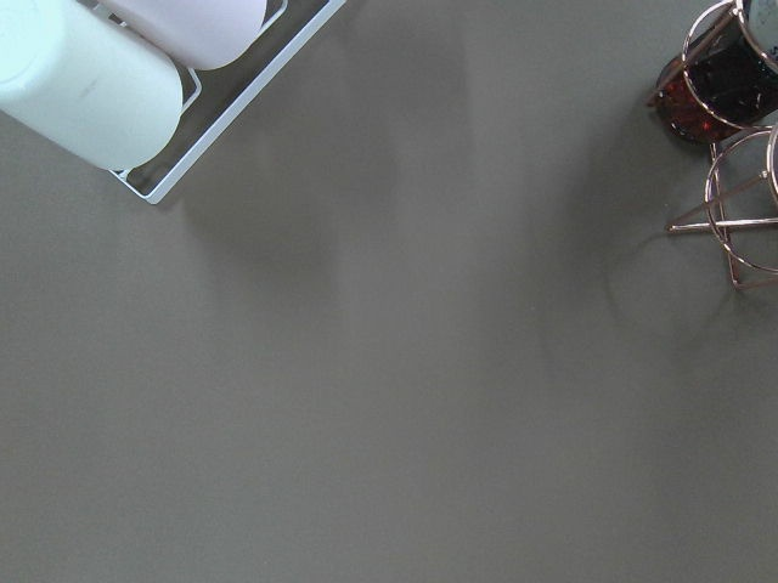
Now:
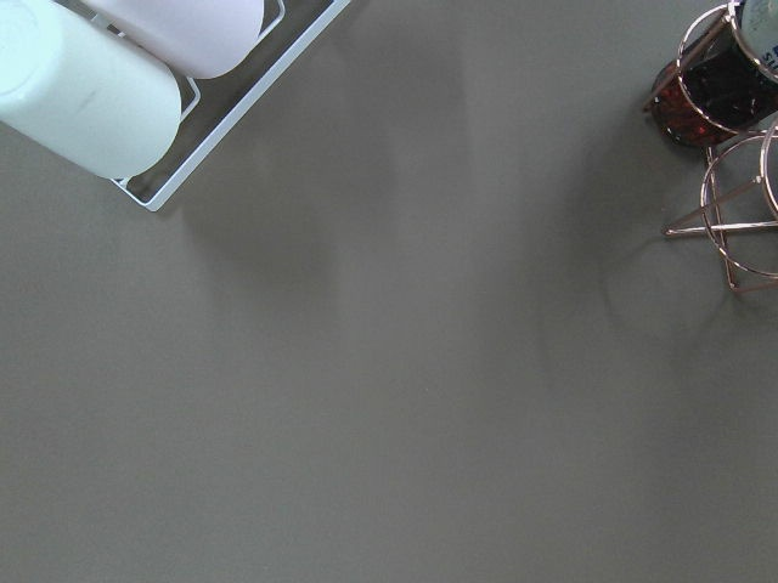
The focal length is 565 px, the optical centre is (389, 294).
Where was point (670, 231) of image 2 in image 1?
[673, 227]
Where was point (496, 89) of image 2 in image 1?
[499, 83]
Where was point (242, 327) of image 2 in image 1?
[243, 321]
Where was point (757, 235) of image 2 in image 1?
[761, 231]
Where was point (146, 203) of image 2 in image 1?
[146, 196]
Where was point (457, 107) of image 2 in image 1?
[460, 101]
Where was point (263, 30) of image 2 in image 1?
[265, 22]
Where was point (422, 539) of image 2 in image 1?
[422, 535]
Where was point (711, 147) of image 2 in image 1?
[715, 143]
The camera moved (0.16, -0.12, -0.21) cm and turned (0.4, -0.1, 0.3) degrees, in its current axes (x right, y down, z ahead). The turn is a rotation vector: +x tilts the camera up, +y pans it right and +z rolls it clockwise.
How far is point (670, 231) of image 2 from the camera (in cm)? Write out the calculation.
Match in image 1: (673, 227)
Lens distortion: small
Without the rotation = (673, 227) rotated by (-0.4, 0.1, -0.3) degrees = (674, 229)
Parallax in x = 674 − 670 = 4 px, too small to triangulate
Depth by eye ≈ 38.5 cm
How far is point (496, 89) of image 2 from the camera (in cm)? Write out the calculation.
Match in image 1: (499, 83)
Lens distortion: small
Without the rotation = (499, 83) rotated by (-0.4, 0.1, -0.3) degrees = (499, 87)
Parallax in x = 499 − 496 = 3 px, too small to triangulate
Depth by eye ≈ 40.3 cm
